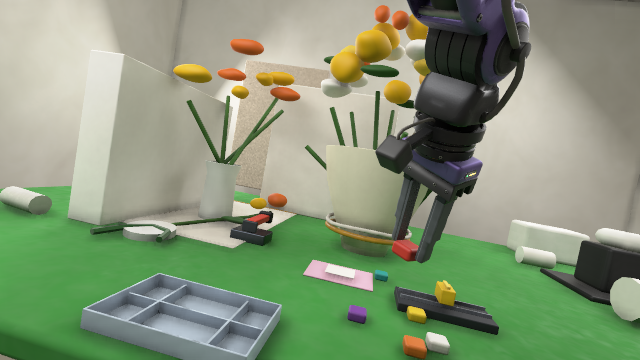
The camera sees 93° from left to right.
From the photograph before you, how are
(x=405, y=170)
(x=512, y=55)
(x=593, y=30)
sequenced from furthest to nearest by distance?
1. (x=593, y=30)
2. (x=405, y=170)
3. (x=512, y=55)

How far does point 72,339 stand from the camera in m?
0.36

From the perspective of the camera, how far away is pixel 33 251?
1.875 feet

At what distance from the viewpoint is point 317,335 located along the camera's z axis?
0.46 m

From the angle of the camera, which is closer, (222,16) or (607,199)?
(607,199)

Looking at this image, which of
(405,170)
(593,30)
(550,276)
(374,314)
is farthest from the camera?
(593,30)

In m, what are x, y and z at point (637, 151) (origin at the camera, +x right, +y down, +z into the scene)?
(2.158, -0.194, 2.074)

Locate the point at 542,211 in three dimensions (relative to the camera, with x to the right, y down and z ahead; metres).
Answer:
(1.587, 0.225, 2.177)

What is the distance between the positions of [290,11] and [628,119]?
8.359ft

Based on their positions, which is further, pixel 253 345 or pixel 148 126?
pixel 148 126

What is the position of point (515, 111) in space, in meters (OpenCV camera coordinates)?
(1.405, -0.492, 2.193)

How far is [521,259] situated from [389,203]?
774 mm

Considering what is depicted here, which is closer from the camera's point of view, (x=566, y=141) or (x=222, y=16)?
(x=566, y=141)

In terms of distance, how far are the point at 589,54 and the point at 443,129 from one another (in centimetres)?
265.5

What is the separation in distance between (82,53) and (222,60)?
0.97 meters

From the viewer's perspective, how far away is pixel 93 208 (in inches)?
30.75

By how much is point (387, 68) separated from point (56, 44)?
75.76 inches

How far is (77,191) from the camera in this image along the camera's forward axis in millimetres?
788

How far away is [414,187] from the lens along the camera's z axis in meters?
0.37

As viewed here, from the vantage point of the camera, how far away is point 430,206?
2.30m

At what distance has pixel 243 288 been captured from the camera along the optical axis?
1.886ft

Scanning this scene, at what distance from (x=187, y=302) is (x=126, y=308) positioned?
3.22 inches

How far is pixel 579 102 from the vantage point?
6.972 feet
